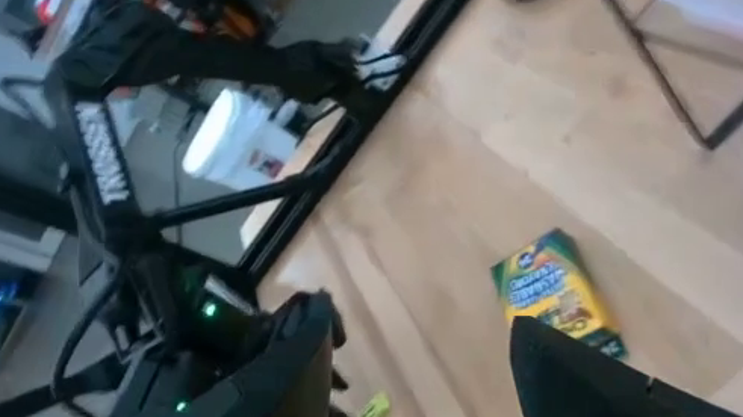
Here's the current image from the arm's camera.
What's the distance to the green-yellow crayon box at column 544, row 284 from the camera position? Reply in plain English.
I'd say 40.3cm.
What's the distance to the yellow eraser at column 376, row 410 from the camera position? Reply in plain English.
I'd say 52.2cm.
Is the green-yellow crayon box at column 544, row 284 right of the gripper or left of it? Reply in plain English.
Should be right.
How far across, left or right, is the yellow eraser at column 376, row 410 from the jaws? Reply in plain English.
About 0.8cm to the left, I think.
